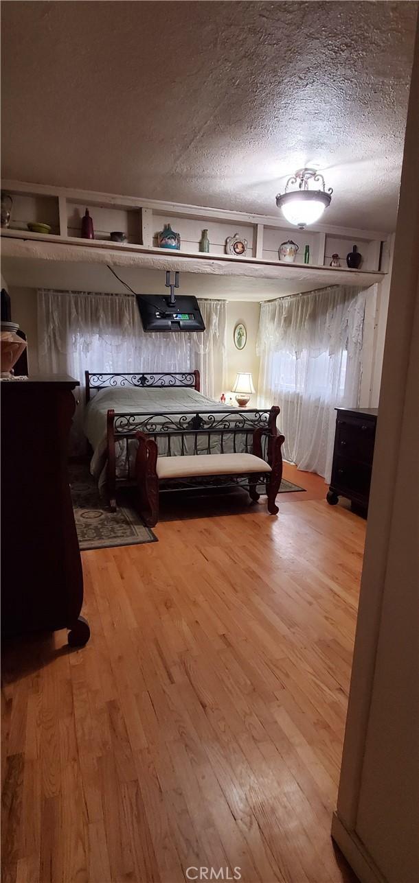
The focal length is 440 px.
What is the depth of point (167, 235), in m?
3.283
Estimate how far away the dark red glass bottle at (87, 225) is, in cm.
307.2
